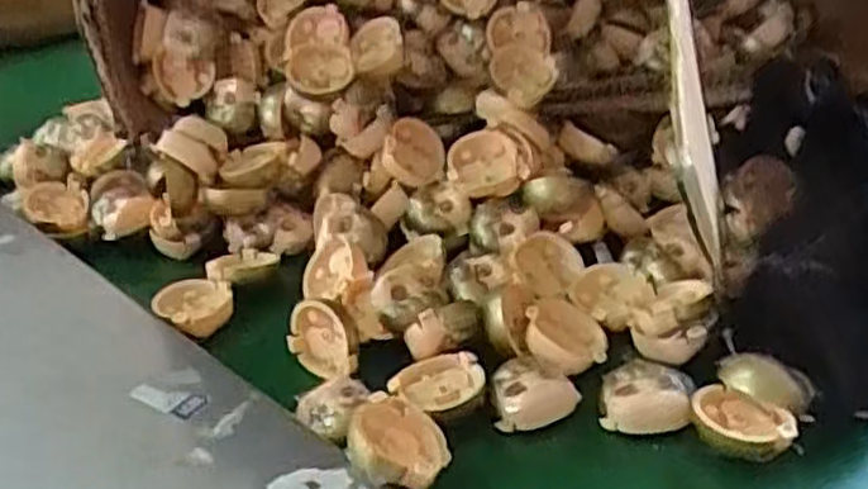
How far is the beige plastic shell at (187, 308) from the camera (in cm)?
57.9
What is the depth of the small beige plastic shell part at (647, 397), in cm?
48.7
